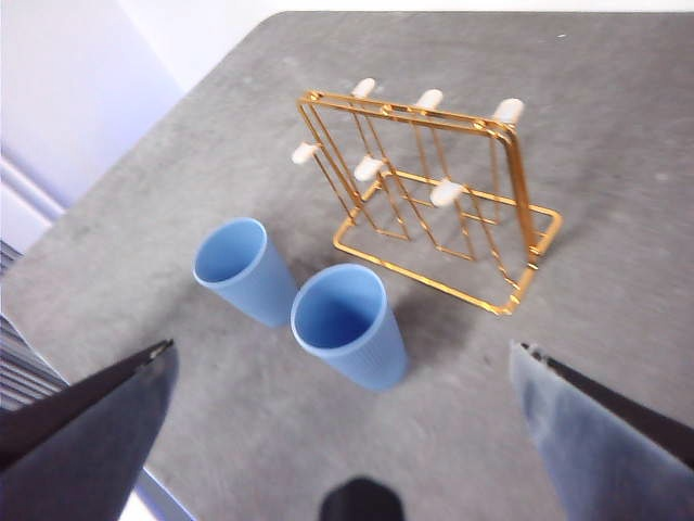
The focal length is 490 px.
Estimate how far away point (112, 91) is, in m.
1.417
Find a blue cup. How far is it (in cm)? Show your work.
Location: (252, 284)
Edge pixels: (232, 303), (271, 242)
Size in the image = √((271 - 232)² + (303 - 242)²) = 72 px
Physical size ≈ 7.4 cm
Depth = focal length × physical size / size in the image = 490 × 7.4 / 72 = 50.4 cm
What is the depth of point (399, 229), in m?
0.562
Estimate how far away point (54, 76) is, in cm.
129.9
